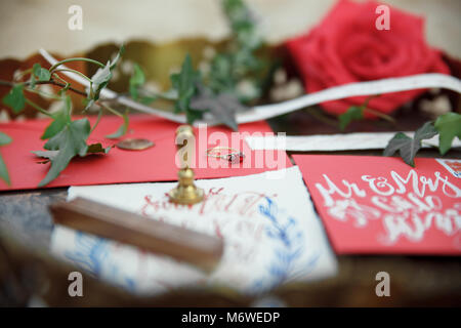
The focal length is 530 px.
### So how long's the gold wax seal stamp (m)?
0.048 m

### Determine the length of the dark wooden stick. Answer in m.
0.093 m

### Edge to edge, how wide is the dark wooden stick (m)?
0.015 m

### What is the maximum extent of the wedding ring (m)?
0.027 m

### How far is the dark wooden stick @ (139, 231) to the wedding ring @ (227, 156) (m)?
0.119 m

